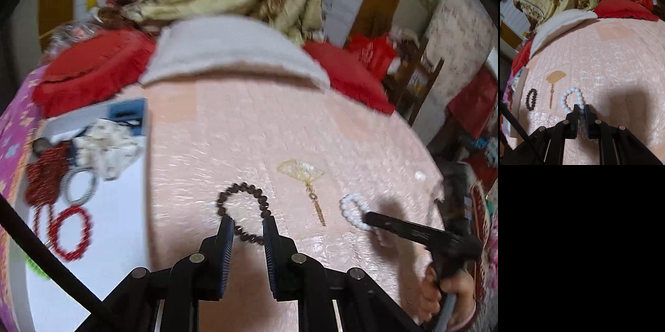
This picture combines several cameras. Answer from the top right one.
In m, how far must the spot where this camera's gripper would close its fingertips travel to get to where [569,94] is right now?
0.040

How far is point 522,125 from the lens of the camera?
0.172m

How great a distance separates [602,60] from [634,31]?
16.2 centimetres

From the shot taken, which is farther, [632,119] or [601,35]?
[601,35]

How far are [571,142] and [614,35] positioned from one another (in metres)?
0.273

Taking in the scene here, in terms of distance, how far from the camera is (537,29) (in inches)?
24.94

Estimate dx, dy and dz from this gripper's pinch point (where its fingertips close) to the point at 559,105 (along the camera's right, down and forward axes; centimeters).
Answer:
(-4.4, 0.3, 2.1)

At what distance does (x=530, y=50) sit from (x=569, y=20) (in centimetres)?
31.4

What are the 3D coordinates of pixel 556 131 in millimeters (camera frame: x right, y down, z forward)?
(-24, 45, 59)

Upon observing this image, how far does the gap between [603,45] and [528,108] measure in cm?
28.8

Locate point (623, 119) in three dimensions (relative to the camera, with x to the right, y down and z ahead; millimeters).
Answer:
(60, 51, 91)

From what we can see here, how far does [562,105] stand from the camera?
0.142 metres

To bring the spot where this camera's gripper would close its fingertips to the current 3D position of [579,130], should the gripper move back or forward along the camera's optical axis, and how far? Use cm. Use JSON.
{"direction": "back", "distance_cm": 2.0}

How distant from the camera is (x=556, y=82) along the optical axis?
0.184 m

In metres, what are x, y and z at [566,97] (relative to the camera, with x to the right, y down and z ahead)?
(-0.031, 0.030, 0.150)

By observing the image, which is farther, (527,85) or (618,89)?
(527,85)

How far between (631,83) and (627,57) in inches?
2.34

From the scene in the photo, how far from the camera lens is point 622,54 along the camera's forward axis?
0.465ft

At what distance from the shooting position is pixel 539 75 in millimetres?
244

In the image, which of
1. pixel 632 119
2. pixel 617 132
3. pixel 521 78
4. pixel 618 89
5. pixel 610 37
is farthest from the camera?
pixel 521 78

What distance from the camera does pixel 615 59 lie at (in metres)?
0.144

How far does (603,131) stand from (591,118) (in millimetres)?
25

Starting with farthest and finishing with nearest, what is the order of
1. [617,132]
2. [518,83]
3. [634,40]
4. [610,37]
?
[518,83]
[610,37]
[634,40]
[617,132]

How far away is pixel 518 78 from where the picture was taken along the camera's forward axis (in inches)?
11.23

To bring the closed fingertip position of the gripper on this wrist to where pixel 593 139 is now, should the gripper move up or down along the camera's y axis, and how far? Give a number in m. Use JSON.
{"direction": "down", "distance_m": 0.042}

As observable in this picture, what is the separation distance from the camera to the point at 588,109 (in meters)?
0.100

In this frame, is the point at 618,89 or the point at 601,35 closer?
the point at 618,89
